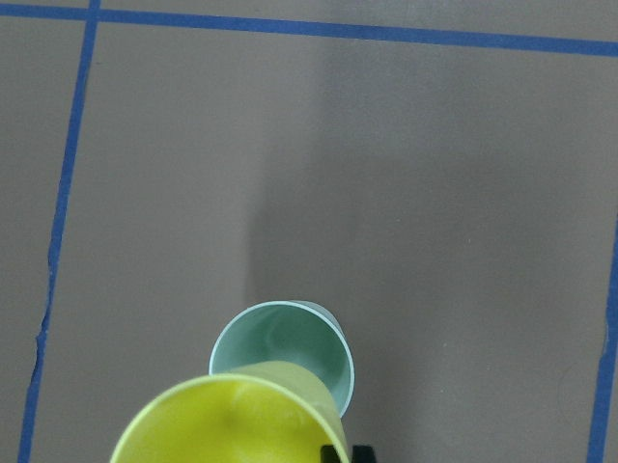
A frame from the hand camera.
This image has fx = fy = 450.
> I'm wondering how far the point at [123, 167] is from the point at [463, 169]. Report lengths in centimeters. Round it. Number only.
25
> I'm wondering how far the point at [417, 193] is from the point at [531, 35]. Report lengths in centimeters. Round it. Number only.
13
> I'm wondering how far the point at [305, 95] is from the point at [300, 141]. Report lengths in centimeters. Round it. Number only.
3
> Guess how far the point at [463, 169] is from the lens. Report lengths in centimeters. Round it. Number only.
31
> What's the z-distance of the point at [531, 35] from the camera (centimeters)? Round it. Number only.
31
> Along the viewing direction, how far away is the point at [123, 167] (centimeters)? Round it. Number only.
34
